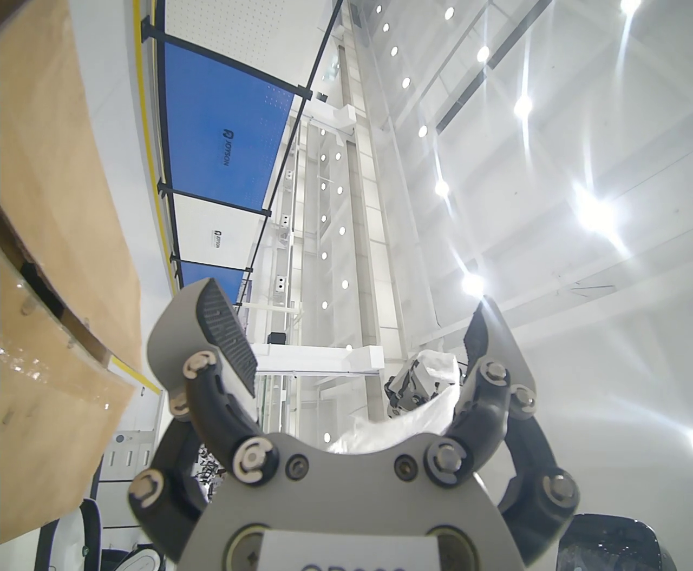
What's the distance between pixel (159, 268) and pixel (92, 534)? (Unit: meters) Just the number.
2.711
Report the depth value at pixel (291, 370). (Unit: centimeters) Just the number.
578.5
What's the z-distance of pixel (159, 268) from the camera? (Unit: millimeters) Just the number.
3115
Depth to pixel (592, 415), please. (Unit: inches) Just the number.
146.6
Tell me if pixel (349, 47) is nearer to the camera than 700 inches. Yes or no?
yes
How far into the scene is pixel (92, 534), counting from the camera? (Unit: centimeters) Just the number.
111.1
